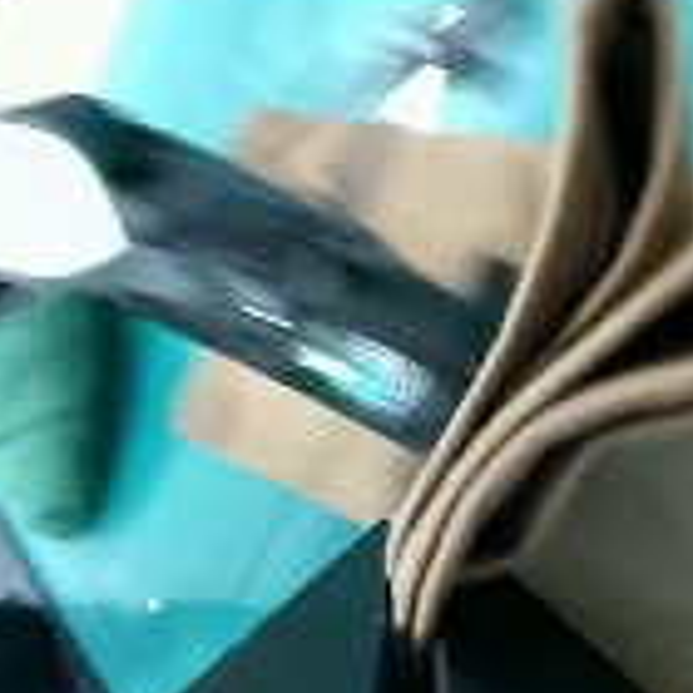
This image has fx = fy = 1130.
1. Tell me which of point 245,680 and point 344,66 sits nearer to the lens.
Point 245,680 is in front.
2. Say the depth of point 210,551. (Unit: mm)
The depth is 639 millimetres.
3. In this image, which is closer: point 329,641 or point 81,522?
That's point 329,641.
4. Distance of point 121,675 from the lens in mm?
Roughly 686 millimetres from the viewpoint.
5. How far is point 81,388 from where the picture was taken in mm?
Depth: 719 millimetres.
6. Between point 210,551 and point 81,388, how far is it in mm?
roughly 151 millimetres
